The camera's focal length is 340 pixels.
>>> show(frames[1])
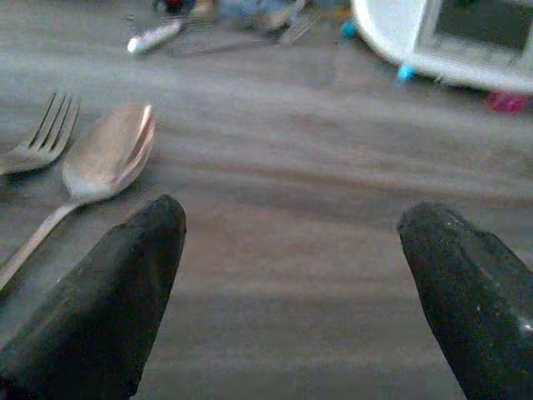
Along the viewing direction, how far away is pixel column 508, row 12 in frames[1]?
About 295 mm from the camera.
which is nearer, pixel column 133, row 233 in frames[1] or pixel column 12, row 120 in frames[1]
Pixel column 133, row 233 in frames[1] is closest.
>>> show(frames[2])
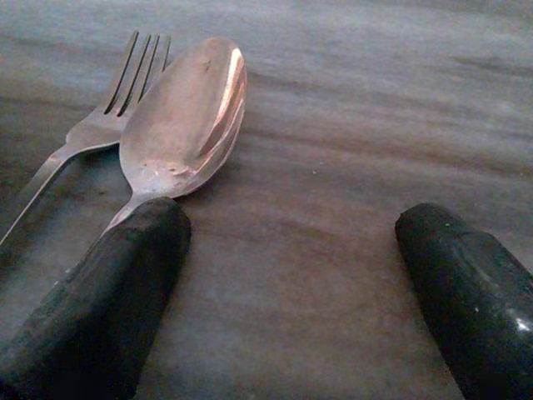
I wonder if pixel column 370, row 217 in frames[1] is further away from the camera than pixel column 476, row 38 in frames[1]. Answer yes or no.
No.
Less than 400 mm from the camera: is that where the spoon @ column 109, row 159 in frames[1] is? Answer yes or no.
Yes.
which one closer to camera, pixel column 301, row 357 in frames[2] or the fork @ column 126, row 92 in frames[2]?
Pixel column 301, row 357 in frames[2], it seems.
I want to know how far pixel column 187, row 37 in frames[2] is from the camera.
Maybe 156 mm.
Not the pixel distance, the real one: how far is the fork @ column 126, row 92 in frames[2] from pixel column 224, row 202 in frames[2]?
I'd say 65 mm.
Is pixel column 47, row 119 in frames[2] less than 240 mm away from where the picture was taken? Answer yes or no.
Yes.
